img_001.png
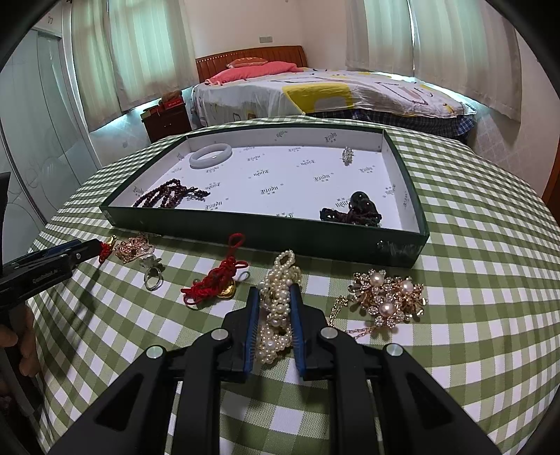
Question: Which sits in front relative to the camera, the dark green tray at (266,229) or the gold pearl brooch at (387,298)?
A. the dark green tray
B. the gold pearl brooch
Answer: B.

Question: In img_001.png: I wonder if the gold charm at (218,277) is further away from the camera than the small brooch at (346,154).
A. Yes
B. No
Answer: B.

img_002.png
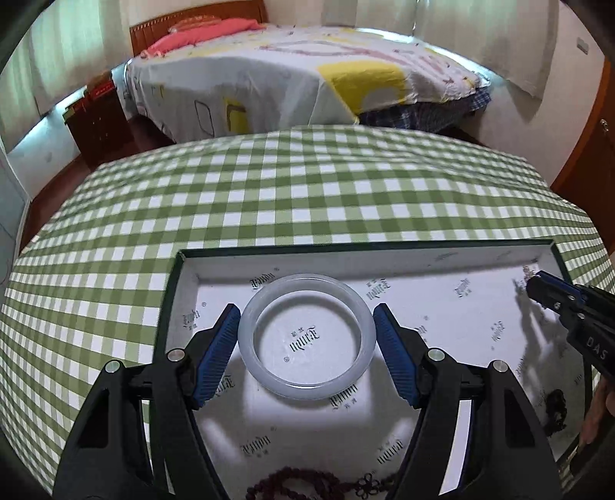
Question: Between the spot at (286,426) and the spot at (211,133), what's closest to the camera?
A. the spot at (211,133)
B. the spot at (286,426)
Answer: B.

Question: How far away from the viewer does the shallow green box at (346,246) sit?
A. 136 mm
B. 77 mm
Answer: A.

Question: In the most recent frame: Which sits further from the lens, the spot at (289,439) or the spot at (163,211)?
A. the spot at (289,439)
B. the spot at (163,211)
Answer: B.

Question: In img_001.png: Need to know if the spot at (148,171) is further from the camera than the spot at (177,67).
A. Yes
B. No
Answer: B.

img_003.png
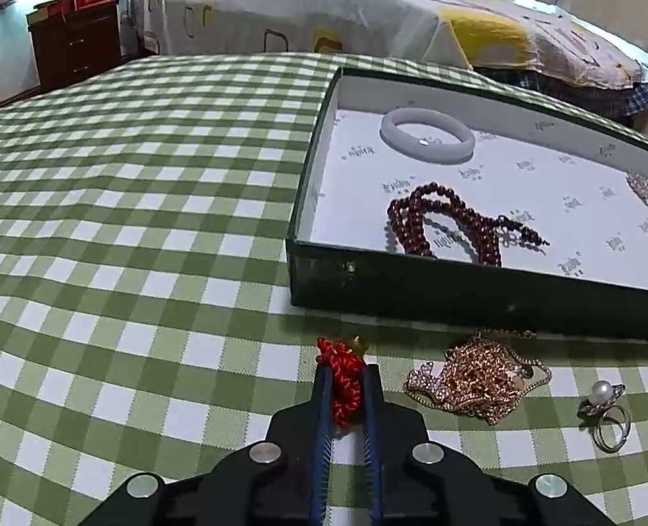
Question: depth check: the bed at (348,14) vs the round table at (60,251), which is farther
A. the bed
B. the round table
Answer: A.

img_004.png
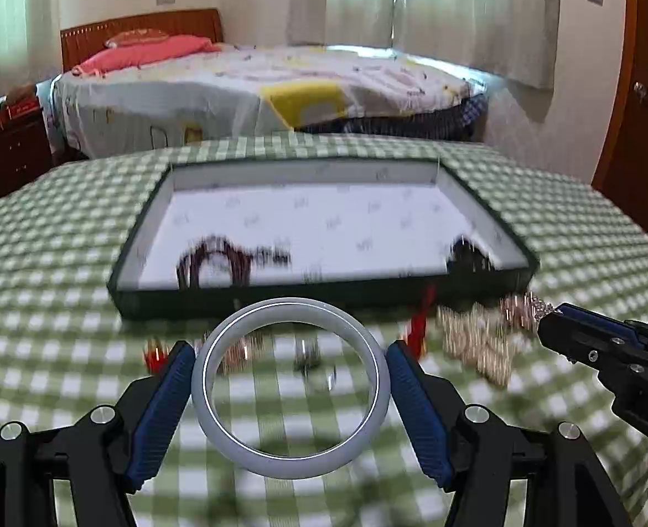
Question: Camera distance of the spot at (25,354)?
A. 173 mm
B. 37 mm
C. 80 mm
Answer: A.

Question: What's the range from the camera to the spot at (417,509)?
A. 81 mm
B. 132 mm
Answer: B.

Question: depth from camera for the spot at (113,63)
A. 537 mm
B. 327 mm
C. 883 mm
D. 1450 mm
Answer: D.

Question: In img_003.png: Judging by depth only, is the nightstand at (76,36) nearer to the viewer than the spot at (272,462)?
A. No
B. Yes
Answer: A.

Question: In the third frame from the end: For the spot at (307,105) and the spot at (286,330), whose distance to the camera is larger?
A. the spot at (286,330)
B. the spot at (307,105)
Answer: B.

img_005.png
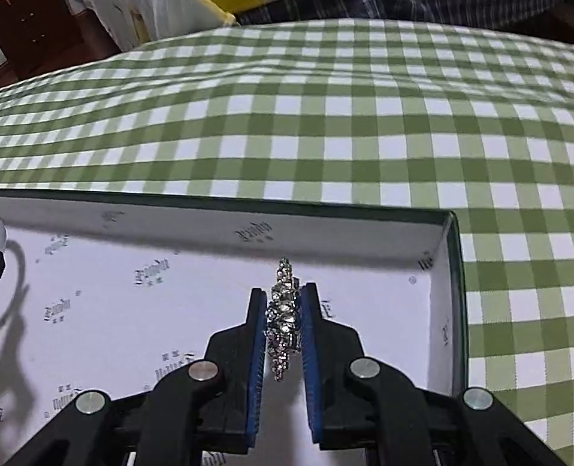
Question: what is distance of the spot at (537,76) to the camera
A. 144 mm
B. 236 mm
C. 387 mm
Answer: B.

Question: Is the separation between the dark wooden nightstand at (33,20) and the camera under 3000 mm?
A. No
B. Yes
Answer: B.

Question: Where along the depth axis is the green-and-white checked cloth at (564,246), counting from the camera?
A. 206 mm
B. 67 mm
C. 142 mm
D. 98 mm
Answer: C.

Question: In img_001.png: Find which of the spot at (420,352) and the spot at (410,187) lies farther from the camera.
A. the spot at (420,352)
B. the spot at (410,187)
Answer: B.

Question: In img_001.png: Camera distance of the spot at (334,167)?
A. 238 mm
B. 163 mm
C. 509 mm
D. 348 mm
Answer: A.

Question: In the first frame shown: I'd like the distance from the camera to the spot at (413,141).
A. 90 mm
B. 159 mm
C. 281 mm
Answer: C.

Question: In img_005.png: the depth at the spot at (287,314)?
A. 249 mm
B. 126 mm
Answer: B.

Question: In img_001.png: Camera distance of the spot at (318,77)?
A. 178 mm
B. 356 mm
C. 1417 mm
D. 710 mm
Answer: D.

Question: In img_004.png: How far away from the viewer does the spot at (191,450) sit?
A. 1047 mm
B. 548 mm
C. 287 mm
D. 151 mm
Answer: D.

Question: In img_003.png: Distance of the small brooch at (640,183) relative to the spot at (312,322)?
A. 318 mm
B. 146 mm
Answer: A.

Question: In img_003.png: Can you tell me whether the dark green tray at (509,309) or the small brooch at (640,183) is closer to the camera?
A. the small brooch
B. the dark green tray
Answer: B.

